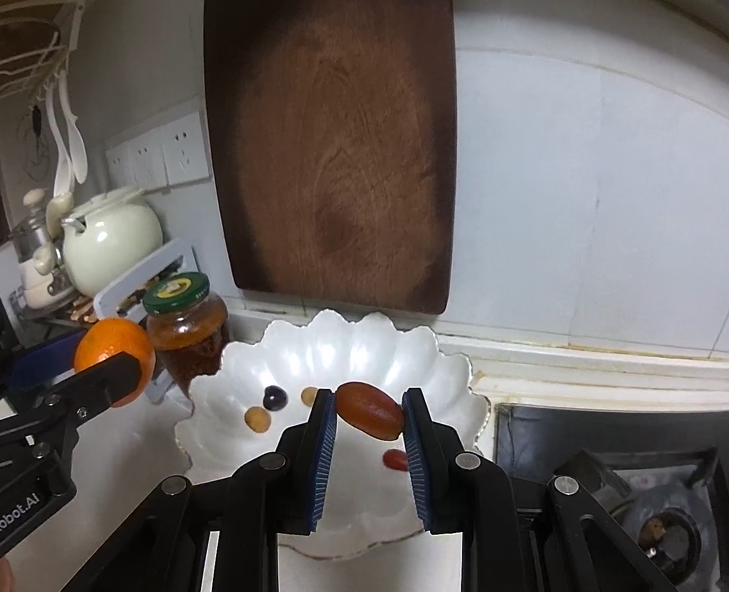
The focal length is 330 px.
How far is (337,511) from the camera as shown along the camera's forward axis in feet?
0.786

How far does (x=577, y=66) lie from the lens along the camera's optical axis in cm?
20.0

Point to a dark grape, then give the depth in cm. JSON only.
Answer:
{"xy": [275, 397], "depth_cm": 33.8}

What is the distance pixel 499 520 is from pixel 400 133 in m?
0.282

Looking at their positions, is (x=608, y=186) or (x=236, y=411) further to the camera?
(x=236, y=411)

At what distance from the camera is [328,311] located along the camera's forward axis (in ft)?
1.298

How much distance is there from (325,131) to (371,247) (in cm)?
12.2

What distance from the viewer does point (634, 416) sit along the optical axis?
276 mm

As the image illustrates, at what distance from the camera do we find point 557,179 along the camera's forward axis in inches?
10.36

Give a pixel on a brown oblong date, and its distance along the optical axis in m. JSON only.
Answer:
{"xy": [369, 410], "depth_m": 0.113}

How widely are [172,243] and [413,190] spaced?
1.038ft

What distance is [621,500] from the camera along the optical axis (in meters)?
0.170

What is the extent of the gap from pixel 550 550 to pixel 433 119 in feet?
0.936

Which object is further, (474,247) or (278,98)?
(474,247)

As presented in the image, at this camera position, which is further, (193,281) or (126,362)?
(193,281)

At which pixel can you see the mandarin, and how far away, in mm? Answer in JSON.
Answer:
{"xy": [114, 336], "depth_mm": 119}

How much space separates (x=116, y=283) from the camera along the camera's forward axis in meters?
0.295

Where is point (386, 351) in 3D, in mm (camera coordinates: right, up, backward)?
(25, -63, -379)

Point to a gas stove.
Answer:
(661, 520)

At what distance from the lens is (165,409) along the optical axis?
0.356m

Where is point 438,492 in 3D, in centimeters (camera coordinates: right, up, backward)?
(1.7, -4.5, -6.5)
